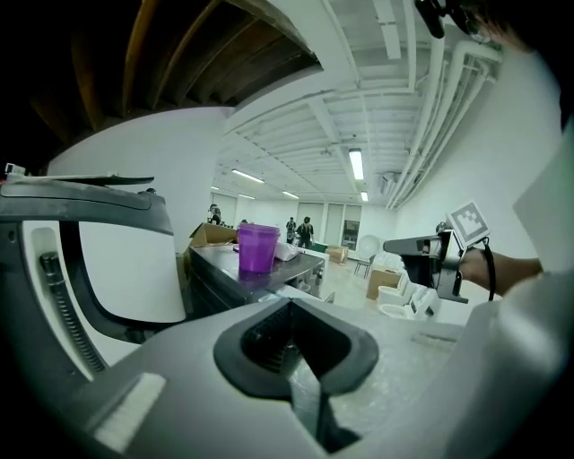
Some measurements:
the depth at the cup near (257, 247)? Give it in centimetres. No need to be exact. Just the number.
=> 47
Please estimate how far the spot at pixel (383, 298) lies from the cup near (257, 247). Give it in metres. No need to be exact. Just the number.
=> 2.53
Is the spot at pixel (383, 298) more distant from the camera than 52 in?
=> Yes
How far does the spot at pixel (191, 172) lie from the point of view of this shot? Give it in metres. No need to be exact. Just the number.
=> 1.26
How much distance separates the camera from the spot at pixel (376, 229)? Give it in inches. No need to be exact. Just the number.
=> 165
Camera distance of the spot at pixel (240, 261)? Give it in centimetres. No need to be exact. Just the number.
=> 49
